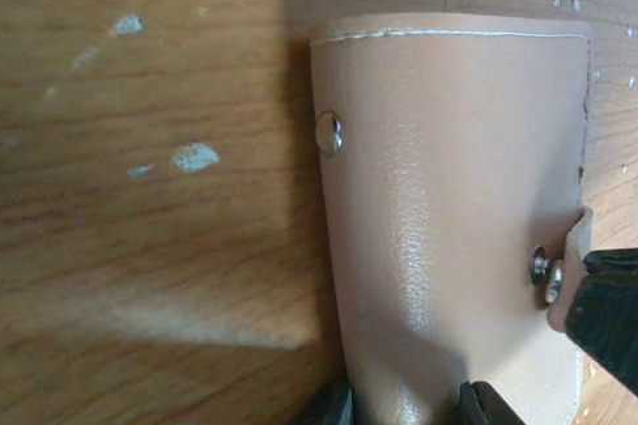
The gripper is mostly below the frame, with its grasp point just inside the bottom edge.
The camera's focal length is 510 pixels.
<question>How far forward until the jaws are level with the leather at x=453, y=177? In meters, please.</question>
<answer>0.009 m.</answer>
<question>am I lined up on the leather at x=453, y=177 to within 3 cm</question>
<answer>No.</answer>
